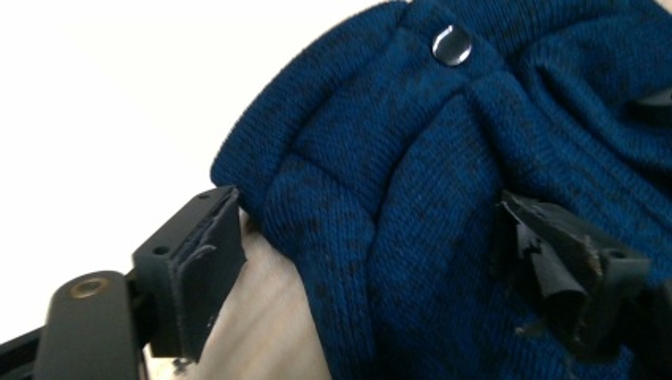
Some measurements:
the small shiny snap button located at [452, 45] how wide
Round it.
1 centimetre
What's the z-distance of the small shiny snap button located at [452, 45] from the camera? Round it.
Depth: 10 centimetres.
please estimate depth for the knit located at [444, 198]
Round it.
It's about 9 centimetres away.
